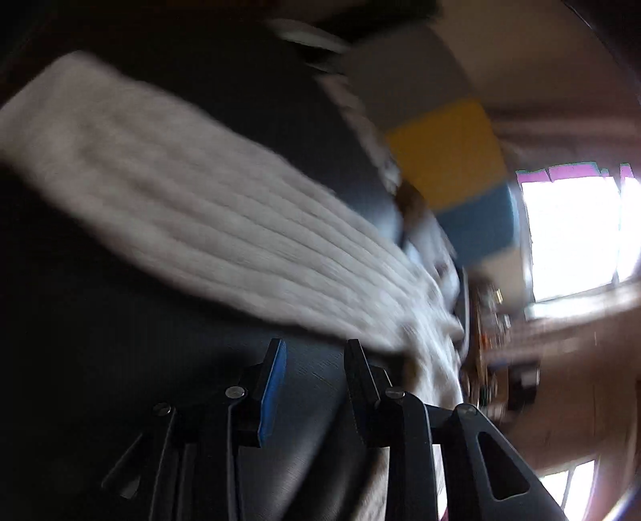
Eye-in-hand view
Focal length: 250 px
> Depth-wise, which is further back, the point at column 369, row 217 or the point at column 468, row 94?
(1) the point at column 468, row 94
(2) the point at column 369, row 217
(1) the point at column 468, row 94
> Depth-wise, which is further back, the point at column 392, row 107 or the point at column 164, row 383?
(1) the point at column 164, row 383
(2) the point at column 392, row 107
(2) the point at column 392, row 107
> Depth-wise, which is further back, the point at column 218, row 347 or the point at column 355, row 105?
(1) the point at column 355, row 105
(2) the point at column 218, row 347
(1) the point at column 355, row 105
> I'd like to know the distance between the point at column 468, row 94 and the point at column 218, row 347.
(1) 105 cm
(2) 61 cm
(1) 105 cm
